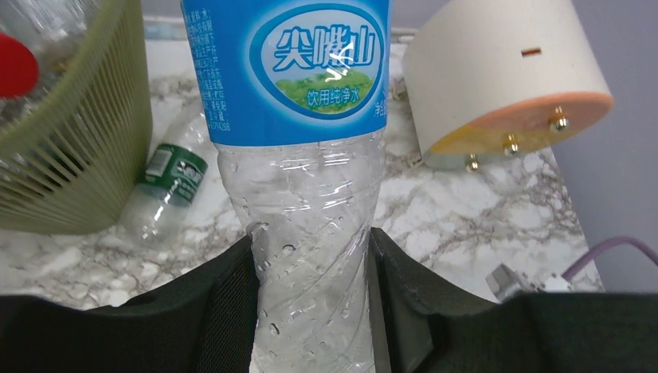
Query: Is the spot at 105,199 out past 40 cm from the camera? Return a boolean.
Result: False
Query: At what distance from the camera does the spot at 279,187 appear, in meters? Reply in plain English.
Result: Looking through the camera, the spot at 279,187 is about 0.108 m away.
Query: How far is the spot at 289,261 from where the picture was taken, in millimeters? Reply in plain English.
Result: The range from the camera to the spot at 289,261 is 119 mm.
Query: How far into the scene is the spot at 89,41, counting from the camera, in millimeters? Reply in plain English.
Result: The distance between the lens and the spot at 89,41 is 170 mm.
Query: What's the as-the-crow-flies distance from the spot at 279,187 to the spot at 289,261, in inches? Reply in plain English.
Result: The real-world distance between the spot at 279,187 and the spot at 289,261 is approximately 1.1 in.
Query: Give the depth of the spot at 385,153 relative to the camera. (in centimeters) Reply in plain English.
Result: Seen from the camera, the spot at 385,153 lies at a depth of 57.6 cm.
